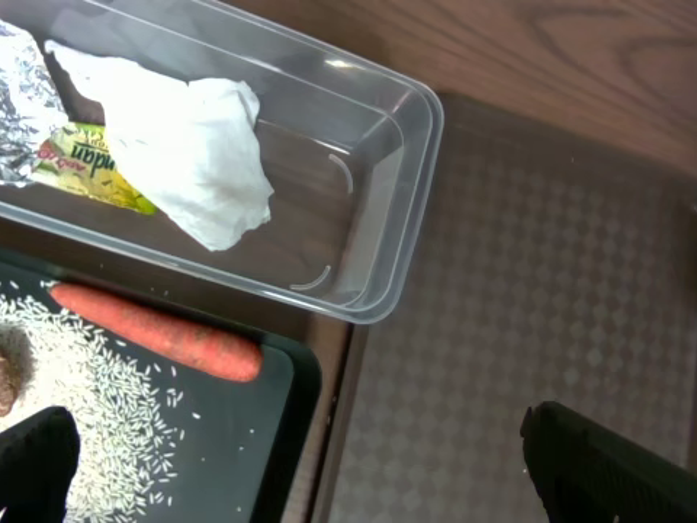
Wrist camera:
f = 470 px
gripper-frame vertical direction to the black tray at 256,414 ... down
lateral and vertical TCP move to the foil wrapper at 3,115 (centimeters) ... left 18; up 3
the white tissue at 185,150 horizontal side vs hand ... left
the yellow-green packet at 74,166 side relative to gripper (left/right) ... left
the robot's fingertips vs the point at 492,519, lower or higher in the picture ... higher
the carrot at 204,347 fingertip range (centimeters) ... 20
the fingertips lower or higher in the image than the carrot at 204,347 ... lower
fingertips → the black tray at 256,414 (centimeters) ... 23
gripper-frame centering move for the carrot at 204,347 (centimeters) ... left 6; down 10
